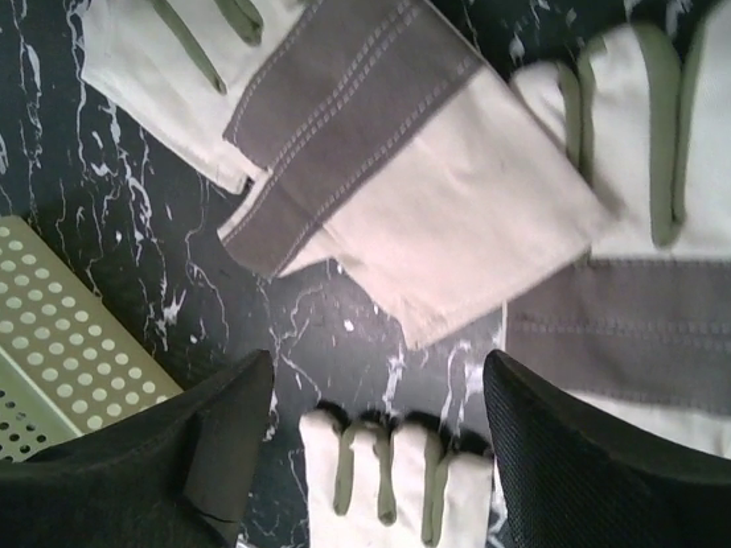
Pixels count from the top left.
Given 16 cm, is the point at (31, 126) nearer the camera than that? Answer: no
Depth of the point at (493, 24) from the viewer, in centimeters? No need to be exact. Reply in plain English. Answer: Seen from the camera, the point at (493, 24) lies at a depth of 22 cm.
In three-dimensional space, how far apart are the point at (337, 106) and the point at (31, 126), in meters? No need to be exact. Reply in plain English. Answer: Measured in 3D, the distance from the point at (337, 106) to the point at (31, 126) is 0.27 m.
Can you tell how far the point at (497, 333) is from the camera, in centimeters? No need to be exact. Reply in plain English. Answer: The point at (497, 333) is at a depth of 27 cm.
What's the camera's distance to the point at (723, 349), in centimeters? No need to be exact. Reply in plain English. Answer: In camera coordinates, the point at (723, 349) has a depth of 22 cm.
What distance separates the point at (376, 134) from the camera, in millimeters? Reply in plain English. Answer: The point at (376, 134) sits 237 mm from the camera.
